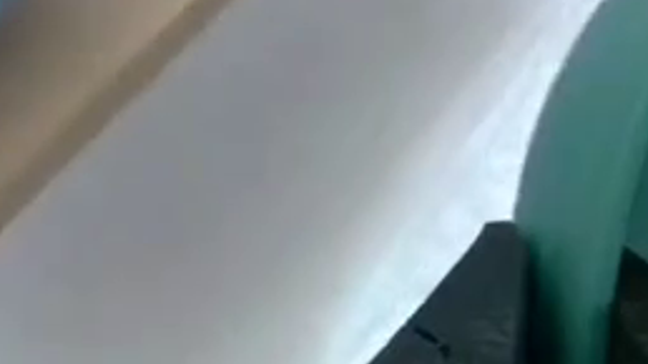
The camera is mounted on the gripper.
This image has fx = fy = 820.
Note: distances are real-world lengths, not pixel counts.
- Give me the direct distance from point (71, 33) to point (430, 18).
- That's roughly 22.7 cm.
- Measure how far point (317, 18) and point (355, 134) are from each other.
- Roughly 7.4 cm.
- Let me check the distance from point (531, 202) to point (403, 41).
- My estimate is 31.7 cm.
